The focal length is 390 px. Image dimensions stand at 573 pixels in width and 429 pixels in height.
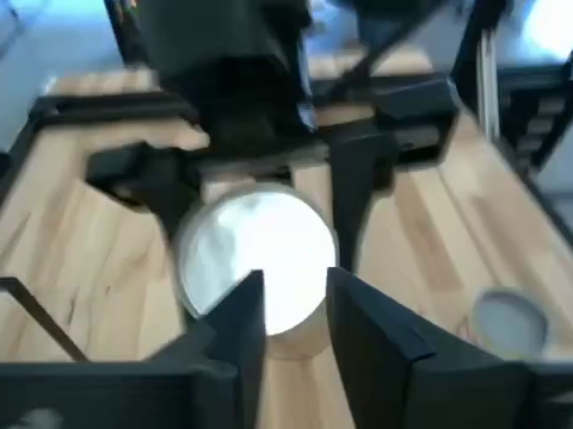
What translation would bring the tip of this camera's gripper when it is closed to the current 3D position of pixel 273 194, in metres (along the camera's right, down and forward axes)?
(-0.008, -0.030, 0.073)

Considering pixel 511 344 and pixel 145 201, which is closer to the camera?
pixel 145 201

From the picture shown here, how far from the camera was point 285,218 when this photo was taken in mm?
180

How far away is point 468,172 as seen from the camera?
57.0cm

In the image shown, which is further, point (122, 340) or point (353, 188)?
point (122, 340)

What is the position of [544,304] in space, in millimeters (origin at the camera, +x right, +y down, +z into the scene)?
(273, 96, 426)

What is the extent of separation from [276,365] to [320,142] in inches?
10.16

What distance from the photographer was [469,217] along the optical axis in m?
0.510

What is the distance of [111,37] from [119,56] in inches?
14.77

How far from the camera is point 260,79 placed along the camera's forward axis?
0.177 metres

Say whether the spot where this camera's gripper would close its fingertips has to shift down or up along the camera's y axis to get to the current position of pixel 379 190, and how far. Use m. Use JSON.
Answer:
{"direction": "up", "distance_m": 0.033}

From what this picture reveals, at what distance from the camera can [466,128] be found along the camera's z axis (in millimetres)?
643

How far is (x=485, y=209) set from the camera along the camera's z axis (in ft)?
1.712

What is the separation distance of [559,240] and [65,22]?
379.5 cm

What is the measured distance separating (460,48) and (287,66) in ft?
1.945

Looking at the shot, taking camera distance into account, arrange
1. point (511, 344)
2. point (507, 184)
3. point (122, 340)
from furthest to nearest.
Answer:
point (507, 184) > point (122, 340) > point (511, 344)

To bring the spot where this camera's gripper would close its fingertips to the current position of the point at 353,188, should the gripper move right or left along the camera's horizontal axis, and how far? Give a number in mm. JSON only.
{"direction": "right", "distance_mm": 27}

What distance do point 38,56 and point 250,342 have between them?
11.199 ft

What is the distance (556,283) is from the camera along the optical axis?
44.5cm

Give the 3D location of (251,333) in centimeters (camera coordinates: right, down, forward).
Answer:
(-0.7, 2.2, 7.2)

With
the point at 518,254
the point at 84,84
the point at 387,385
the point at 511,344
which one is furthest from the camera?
the point at 84,84

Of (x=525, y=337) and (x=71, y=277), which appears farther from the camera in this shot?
(x=71, y=277)

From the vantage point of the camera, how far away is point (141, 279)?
43.8 cm

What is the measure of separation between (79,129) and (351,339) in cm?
68.3

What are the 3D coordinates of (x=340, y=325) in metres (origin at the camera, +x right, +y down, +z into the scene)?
(0.013, 0.026, 0.092)

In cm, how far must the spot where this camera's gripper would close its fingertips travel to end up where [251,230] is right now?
7.3

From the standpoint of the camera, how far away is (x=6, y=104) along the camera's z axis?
227.4 centimetres
